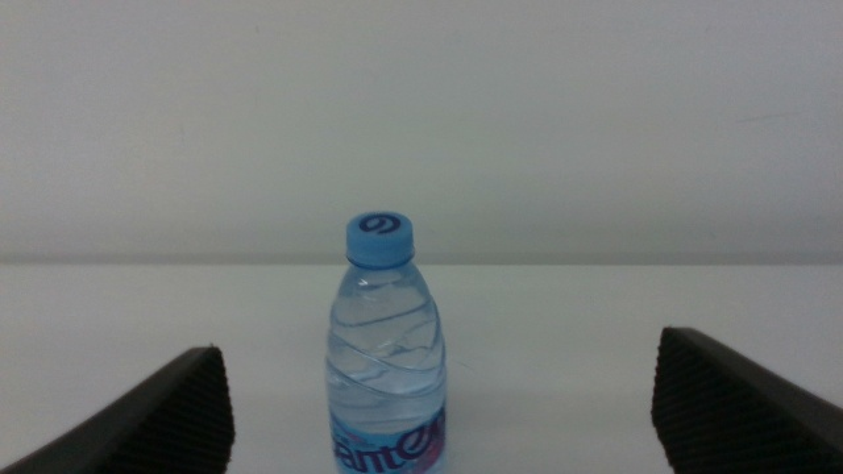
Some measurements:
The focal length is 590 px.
**Left or right of the claw is the bottle?**
Left.

**how much further does the gripper need to advance to be level with the bottle
Round it.**
Approximately 14 cm.

